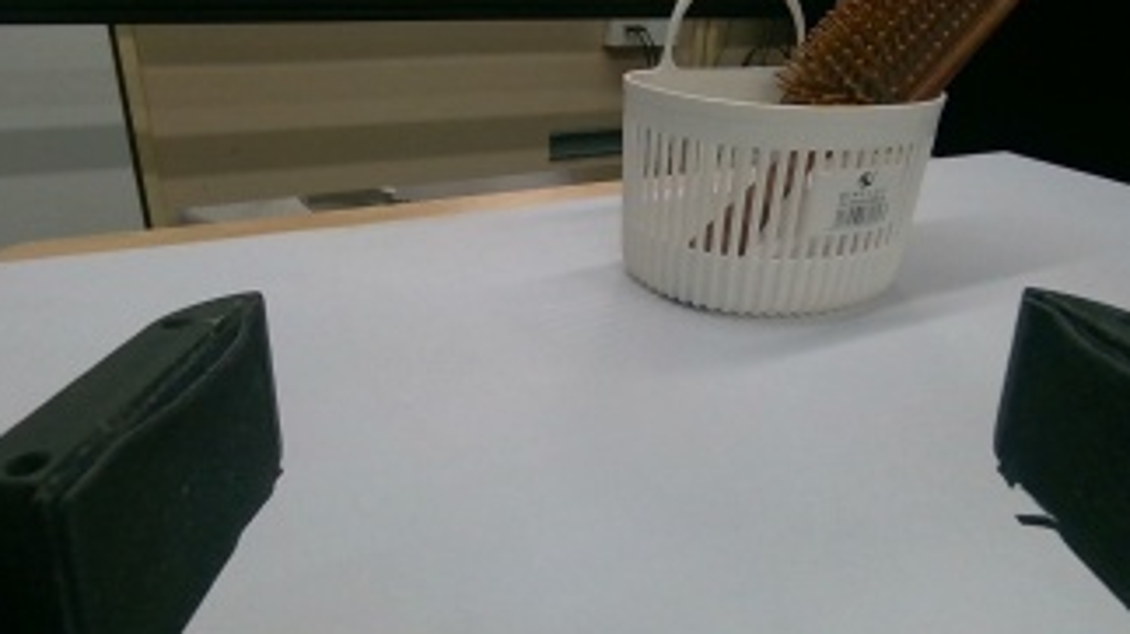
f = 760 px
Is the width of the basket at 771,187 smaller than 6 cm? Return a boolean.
false
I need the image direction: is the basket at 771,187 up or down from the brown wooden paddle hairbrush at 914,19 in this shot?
down
